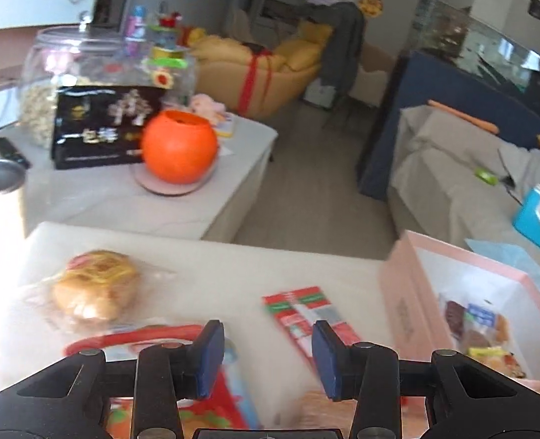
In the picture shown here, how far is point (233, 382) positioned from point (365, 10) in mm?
5743

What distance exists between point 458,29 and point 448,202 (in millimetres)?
1233

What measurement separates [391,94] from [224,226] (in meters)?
1.591

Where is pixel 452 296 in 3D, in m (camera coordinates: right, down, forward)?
(0.215, 0.088, 0.393)

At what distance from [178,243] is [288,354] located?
153 mm

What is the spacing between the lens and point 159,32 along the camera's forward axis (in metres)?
3.133

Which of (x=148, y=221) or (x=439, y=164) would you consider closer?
(x=148, y=221)

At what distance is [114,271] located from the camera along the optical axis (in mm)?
240

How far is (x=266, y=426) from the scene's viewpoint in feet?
0.695

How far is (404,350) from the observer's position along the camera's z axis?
29.9 cm

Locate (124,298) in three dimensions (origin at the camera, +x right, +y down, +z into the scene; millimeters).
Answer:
(-97, 52, 230)

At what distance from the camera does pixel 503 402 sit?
61mm

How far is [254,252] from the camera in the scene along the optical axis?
0.377 m

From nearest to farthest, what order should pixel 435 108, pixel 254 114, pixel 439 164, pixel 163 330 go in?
pixel 163 330 → pixel 439 164 → pixel 435 108 → pixel 254 114

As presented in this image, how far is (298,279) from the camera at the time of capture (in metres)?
0.360

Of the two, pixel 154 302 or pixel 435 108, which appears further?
pixel 435 108

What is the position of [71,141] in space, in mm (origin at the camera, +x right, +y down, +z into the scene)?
(-377, -154, 630)

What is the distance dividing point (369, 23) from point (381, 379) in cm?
571.8

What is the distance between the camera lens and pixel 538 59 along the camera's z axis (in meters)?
1.672

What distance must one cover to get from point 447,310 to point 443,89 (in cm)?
174.1

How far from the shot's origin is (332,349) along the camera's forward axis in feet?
0.356

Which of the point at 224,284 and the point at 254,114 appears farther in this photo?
the point at 254,114

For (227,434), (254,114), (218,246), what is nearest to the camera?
(227,434)
